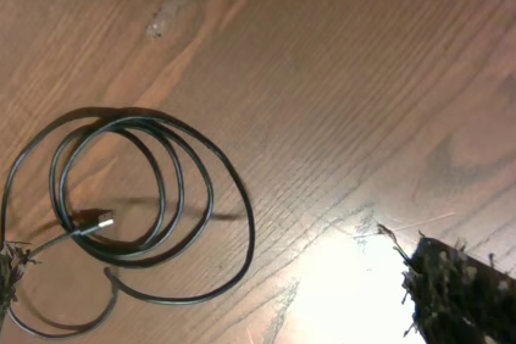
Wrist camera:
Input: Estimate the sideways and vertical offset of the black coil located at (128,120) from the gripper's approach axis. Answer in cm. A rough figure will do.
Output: left 6 centimetres, down 5 centimetres
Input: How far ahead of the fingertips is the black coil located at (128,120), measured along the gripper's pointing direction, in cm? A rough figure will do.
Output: approximately 24 centimetres
